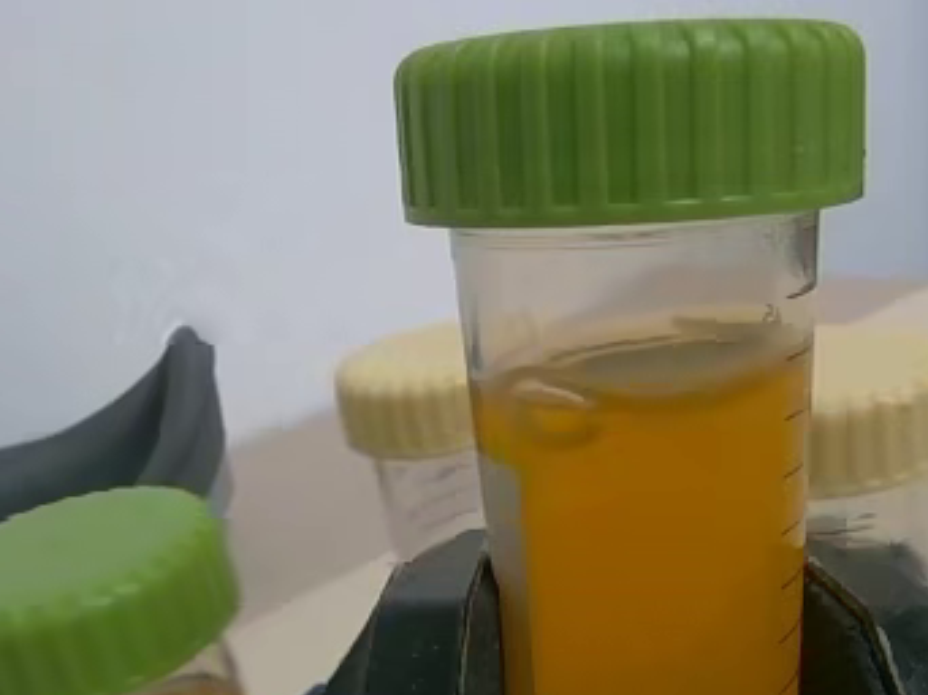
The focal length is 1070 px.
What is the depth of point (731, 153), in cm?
6.5
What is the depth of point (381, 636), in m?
0.075
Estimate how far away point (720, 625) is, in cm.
7.7
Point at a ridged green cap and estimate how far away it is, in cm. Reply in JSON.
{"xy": [611, 123], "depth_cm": 6.4}
